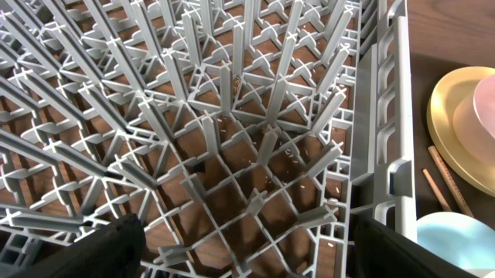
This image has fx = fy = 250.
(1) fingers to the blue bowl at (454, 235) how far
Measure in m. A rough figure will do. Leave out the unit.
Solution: 0.24
